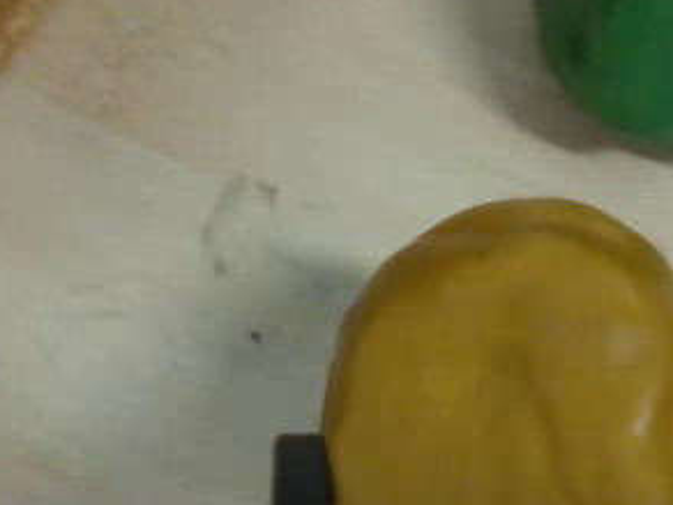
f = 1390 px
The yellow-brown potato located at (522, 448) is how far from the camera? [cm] Roughly 17.4 cm from the viewpoint.
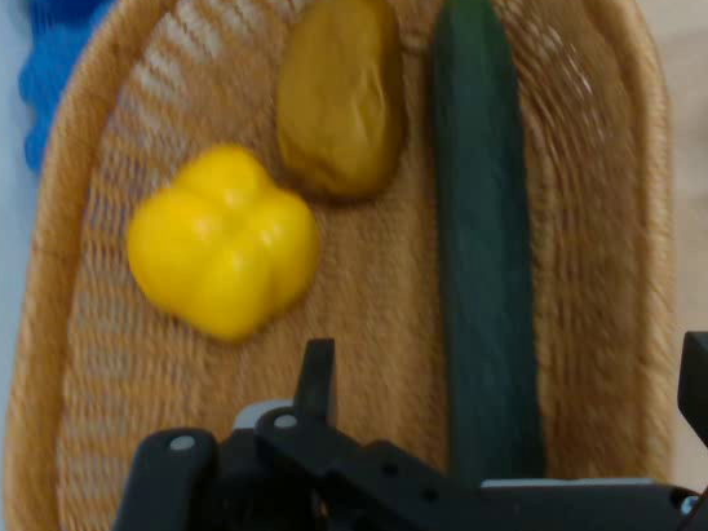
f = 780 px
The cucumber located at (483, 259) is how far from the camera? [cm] Roughly 30.2 cm from the viewpoint.
